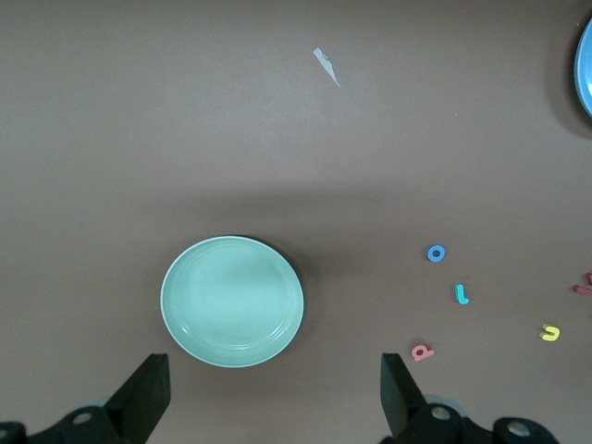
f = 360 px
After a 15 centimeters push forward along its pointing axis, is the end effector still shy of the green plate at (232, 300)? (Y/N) Y
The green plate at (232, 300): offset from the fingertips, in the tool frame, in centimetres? left: 8.6; down: 7.5; forward: 34.6
